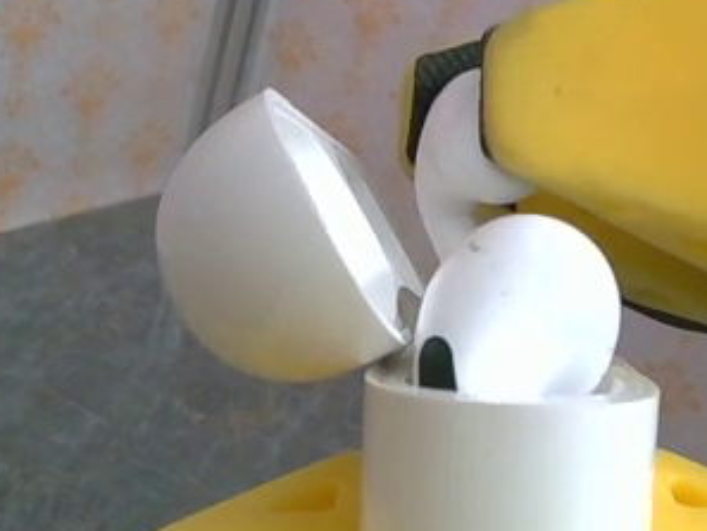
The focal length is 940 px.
Prompt: I want the one farther from the camera, the surface at (x=501, y=251) or the surface at (x=410, y=208).
[A] the surface at (x=410, y=208)
[B] the surface at (x=501, y=251)
Response: [A]

Prompt: How much distance separates the camera from the surface at (x=53, y=117)?
[A] 164.6 cm
[B] 78.3 cm
Response: [B]

Prompt: Estimate how far from the lens the surface at (x=541, y=232) is.
[A] 6.9 cm
[B] 10.8 cm
Response: [A]

Prompt: How far is the surface at (x=215, y=215) from me, looking through this camera?
[A] 6.7 cm
[B] 4.6 cm
[C] 3.2 cm
Response: [A]

Prompt: The surface at (x=215, y=215) from the surface at (x=53, y=117), distance?
[A] 76.1 cm
[B] 39.2 cm
Response: [A]

Prompt: I want to know how far the surface at (x=13, y=517) is from the camera.
[A] 174.2 cm
[B] 52.4 cm
[C] 28.7 cm
[D] 95.5 cm
Response: [B]

